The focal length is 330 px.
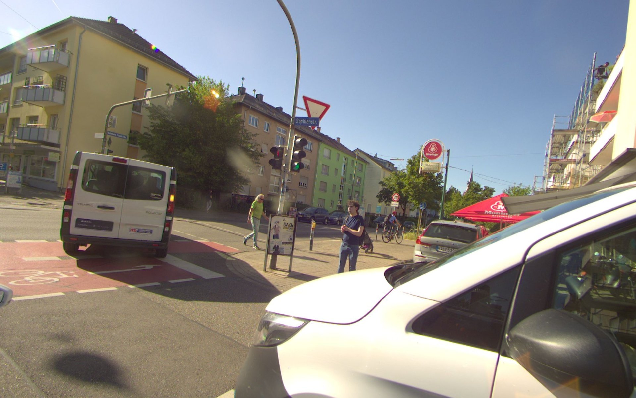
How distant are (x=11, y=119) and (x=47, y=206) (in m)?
23.5

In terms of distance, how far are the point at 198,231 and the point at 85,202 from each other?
271 inches

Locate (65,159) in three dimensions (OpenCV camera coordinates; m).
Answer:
(-18.71, -3.45, 24.07)

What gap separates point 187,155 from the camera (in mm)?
23013

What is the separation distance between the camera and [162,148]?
24.1 meters

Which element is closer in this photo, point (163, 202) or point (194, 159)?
point (163, 202)

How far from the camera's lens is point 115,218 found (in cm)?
605

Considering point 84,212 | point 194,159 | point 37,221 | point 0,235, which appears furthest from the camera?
point 194,159

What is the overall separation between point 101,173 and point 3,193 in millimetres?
15313

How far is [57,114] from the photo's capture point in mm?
24894

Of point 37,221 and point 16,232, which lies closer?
point 16,232

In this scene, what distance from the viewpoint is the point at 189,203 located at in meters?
25.0

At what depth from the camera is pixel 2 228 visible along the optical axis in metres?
7.72

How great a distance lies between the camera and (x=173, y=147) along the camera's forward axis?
24.6 meters

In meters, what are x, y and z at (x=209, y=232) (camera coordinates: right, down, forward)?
(-4.44, 0.93, 13.19)

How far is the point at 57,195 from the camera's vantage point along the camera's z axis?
2224cm

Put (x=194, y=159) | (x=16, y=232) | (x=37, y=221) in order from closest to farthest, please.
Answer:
(x=16, y=232) → (x=37, y=221) → (x=194, y=159)

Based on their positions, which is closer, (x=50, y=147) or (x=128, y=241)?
(x=128, y=241)

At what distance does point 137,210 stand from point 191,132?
20502 mm

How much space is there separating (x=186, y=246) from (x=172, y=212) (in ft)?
9.36

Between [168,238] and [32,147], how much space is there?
25.5 metres

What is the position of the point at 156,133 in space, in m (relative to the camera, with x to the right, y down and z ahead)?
(-12.55, -5.56, 25.25)

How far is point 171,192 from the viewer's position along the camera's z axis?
6474 mm
